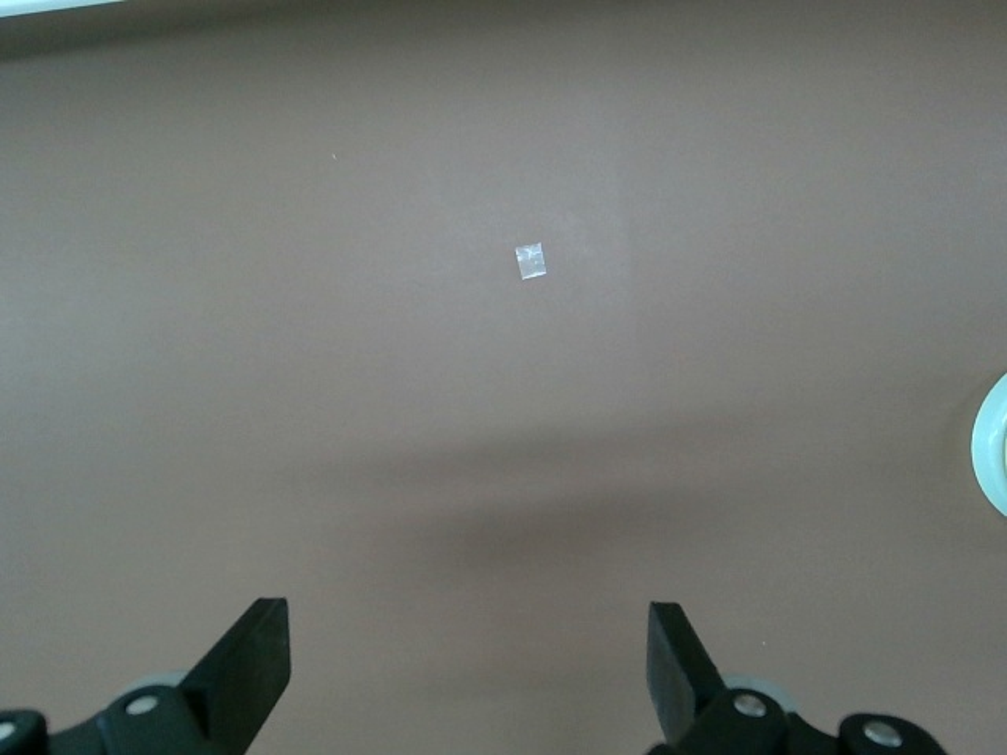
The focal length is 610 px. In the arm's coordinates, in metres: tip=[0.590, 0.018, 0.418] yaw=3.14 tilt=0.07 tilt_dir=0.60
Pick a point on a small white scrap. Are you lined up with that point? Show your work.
Small white scrap: pixel (534, 260)
Going straight down, the gripper lands at: (523, 392)
Error right in the picture ≈ 0.012 m
Error up in the picture ≈ 0.125 m
Picture right, in the arm's axes = (cos(yaw), sin(yaw)) = (cos(3.14), sin(3.14)) = (-1.000, 0.002)
Picture up, in the arm's axes = (-sin(yaw), cos(yaw)) = (-0.002, -1.000)
Move = error right × picture right + error up × picture up = 0.012 × (-1.000, 0.002) + 0.125 × (-0.002, -1.000) = (-0.012, -0.125) m
Goal = tip + move = (0.590, 0.018) + (-0.012, -0.125) = (0.578, -0.107) m
Distance to move = √((-0.012)² + (-0.125)²) = 0.126 m
Lined up (within 0.02 m)? 0.126 ≥ 0.02, so no
